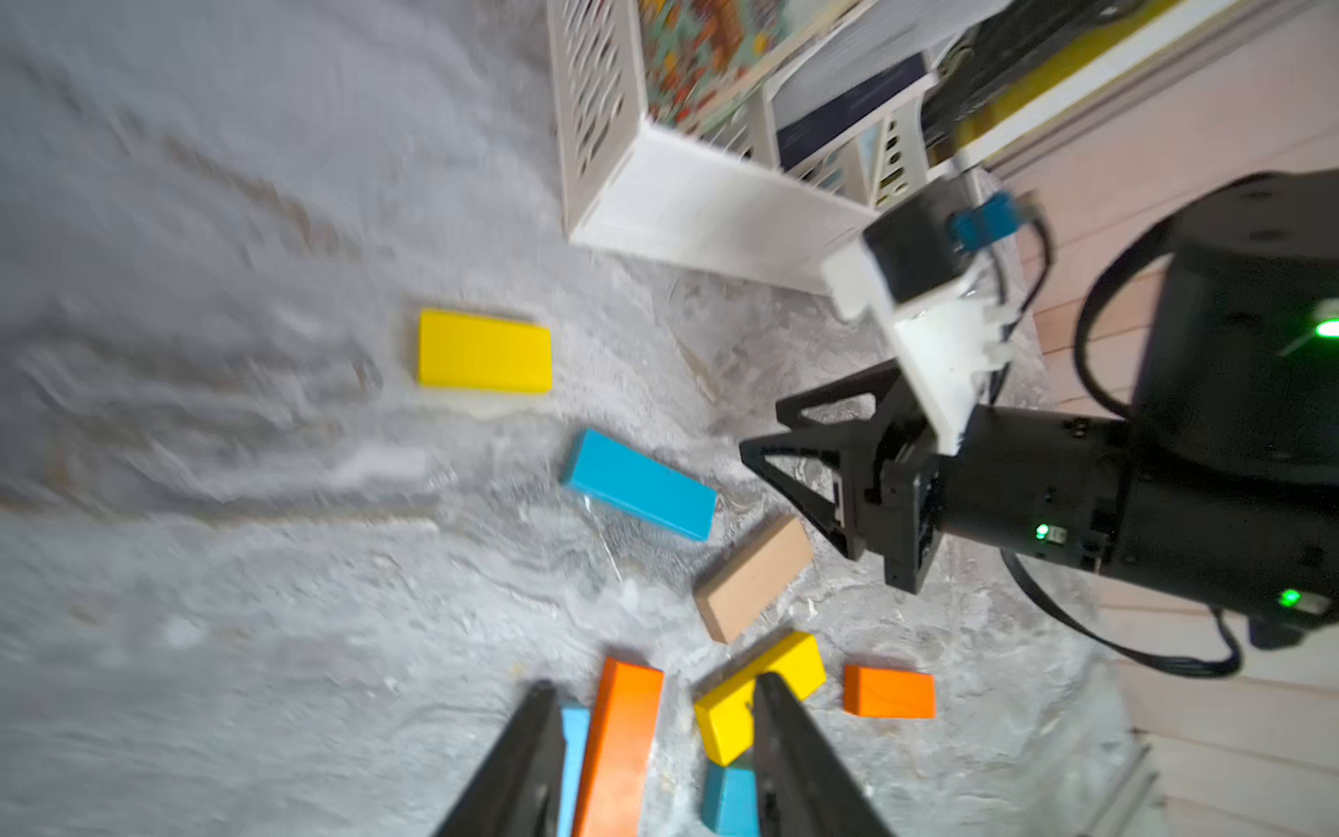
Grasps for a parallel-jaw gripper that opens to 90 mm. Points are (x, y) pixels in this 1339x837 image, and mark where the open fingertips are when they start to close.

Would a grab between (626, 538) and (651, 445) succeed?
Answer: Yes

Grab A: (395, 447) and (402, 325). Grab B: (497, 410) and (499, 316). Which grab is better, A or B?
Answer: B

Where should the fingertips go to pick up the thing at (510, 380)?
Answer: [[485, 418], [486, 308]]

